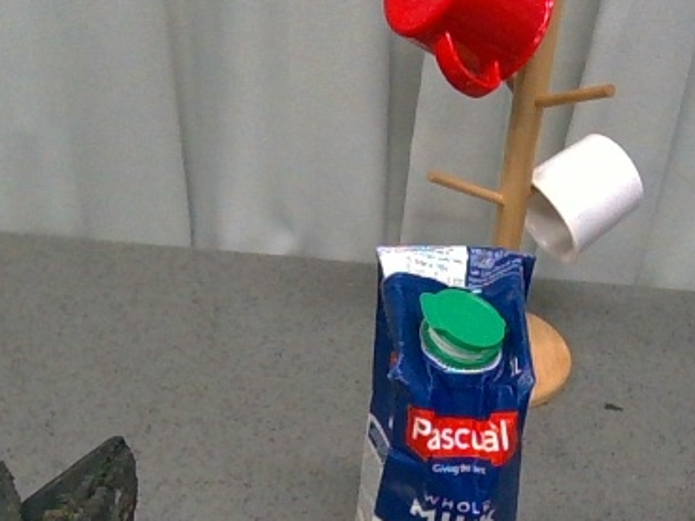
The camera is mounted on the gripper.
### displacement to the red mug at (471,0), fingertip origin, gripper axes
1.6 in right, then 0.7 in up, then 13.7 in forward

### Checking: how far is the small white cup at (588,185) from my camera right now?
20.1 in

### How far to the side of the end effector does the small white cup at (588,185) lie?
5.3 in right

